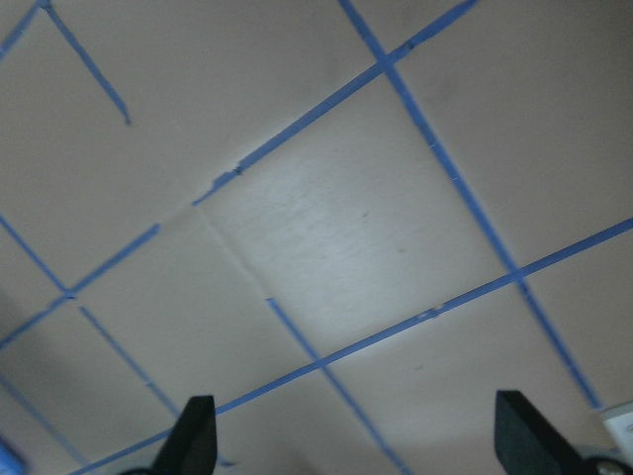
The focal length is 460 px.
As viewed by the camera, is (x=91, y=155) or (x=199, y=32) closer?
(x=199, y=32)

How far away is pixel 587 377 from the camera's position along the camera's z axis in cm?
48.6

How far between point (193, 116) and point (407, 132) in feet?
0.698

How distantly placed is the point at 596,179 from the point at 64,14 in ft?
1.717

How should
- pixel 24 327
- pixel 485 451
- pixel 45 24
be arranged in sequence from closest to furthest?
pixel 45 24, pixel 485 451, pixel 24 327

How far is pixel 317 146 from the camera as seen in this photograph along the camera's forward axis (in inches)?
17.60

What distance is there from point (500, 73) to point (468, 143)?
0.064m

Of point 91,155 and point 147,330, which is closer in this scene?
point 91,155

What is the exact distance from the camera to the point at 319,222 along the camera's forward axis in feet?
1.570

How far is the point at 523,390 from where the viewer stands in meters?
0.509

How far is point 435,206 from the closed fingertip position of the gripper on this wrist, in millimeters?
316

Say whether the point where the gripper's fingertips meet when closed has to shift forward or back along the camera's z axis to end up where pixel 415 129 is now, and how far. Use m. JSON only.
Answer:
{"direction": "forward", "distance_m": 0.261}

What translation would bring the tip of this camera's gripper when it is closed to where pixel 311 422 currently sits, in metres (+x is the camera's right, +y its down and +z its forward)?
(-0.021, 0.181, 0.436)

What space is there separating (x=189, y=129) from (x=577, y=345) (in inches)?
17.95

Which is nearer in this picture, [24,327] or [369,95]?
[369,95]

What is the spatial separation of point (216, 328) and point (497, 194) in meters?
0.357

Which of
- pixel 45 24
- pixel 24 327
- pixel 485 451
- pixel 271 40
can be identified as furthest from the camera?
pixel 24 327

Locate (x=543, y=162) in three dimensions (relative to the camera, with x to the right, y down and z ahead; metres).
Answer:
(0.200, -0.067, 0.409)

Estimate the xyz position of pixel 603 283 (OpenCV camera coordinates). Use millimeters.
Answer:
(275, 44, 441)

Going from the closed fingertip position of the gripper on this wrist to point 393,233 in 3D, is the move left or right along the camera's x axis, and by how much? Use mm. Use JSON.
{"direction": "right", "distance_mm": 64}

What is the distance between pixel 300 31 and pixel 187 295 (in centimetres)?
32.5

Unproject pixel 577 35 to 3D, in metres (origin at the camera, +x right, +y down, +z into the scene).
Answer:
(0.207, -0.162, 0.366)

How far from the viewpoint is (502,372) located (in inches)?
19.89

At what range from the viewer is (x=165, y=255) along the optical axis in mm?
538

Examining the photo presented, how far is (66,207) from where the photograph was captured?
54.0 cm

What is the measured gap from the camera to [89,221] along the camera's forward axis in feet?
1.776

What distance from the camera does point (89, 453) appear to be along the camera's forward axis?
72.9cm
